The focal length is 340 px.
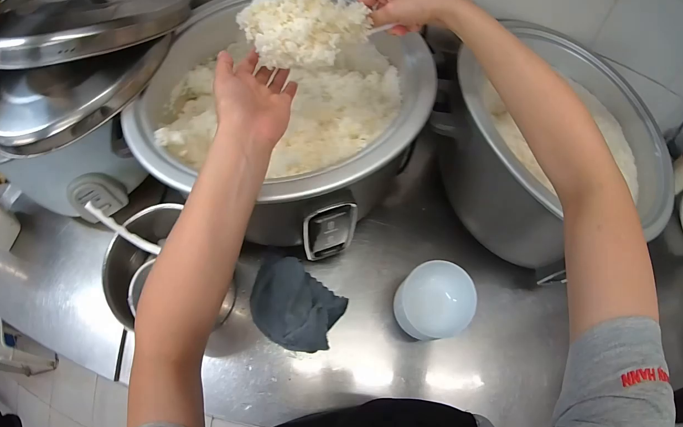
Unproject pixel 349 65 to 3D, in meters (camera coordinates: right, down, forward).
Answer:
(0.013, -0.252, 0.542)

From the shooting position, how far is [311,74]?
1.681 ft

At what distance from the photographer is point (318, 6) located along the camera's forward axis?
10.74 inches

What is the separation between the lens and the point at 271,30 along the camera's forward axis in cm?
27.3

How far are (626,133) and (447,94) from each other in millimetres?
397

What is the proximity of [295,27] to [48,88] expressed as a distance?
1.438ft

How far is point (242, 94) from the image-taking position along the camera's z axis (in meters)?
0.279

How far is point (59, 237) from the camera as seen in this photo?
544 mm

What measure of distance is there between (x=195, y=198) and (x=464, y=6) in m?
0.292

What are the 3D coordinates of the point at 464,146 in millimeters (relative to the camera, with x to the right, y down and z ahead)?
(175, -94, 454)

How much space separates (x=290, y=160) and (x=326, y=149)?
41 millimetres

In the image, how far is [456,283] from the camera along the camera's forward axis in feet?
1.469

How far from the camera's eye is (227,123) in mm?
263

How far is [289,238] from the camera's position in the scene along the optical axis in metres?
0.527

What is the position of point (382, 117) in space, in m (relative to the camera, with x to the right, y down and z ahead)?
(0.054, -0.126, 0.434)

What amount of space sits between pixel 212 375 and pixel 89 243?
1.208 feet

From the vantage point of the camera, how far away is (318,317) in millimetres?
486
